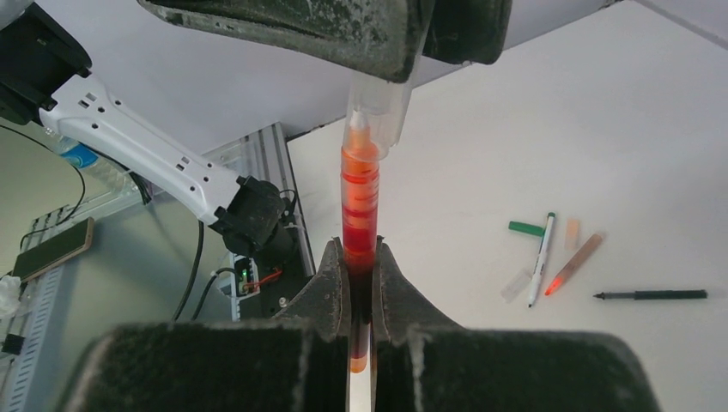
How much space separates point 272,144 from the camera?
2.367ft

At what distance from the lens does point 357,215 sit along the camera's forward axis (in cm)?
10.0

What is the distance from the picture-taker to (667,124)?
0.517m

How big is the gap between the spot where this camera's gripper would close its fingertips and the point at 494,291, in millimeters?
349

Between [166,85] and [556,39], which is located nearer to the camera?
[166,85]

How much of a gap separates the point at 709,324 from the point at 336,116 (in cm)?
66.1

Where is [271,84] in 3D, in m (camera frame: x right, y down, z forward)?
(-0.179, -0.228, 0.693)

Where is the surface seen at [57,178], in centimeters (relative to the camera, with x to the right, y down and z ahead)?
(-73.2, -6.6, 86.4)

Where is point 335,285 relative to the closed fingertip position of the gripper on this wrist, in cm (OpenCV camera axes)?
(-0.7, 0.4, -5.3)

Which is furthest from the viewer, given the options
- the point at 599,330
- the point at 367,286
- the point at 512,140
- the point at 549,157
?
the point at 512,140

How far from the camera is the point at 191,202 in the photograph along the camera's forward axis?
418 mm

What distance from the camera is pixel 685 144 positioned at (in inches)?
19.38

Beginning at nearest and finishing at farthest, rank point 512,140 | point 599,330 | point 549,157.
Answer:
point 599,330 < point 549,157 < point 512,140

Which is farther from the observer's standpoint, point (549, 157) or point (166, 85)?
point (166, 85)

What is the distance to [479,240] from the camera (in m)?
0.492

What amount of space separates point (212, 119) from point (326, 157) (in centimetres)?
24.6

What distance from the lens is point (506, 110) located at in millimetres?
612

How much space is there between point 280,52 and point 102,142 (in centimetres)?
36.4

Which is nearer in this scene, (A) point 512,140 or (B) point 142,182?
(A) point 512,140

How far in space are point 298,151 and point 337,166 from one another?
100 mm

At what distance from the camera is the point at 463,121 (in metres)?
0.626

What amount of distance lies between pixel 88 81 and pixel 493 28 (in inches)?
17.35

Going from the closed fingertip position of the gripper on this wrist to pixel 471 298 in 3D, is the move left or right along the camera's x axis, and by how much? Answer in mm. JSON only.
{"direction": "right", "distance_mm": 130}

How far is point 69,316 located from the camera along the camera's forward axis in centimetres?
60.8

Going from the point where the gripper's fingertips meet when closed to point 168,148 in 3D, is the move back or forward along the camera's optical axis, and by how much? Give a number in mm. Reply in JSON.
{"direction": "forward", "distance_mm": 256}

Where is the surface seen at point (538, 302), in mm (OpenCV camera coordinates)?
(199, 112, 427)
